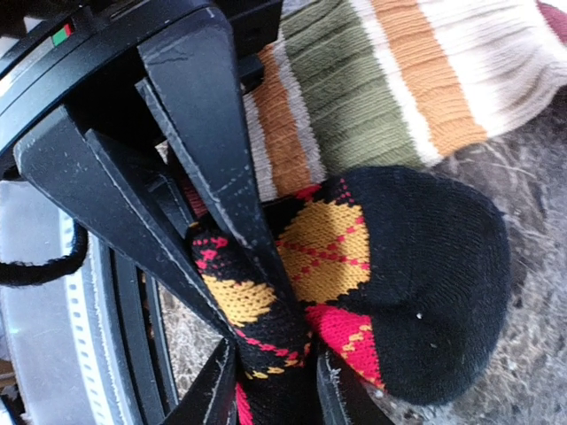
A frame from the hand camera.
What's the camera depth reading for the point at column 475, row 146?
Answer: 3.1 in.
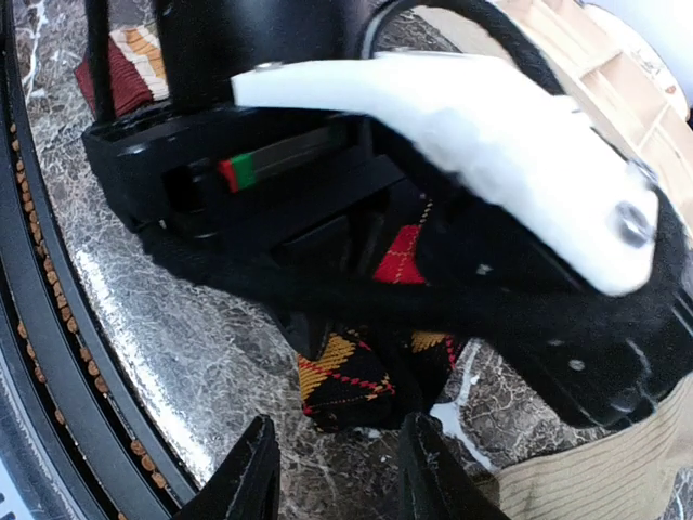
What's the camera depth reading for the point at column 288, row 506?
Answer: 5.4 in.
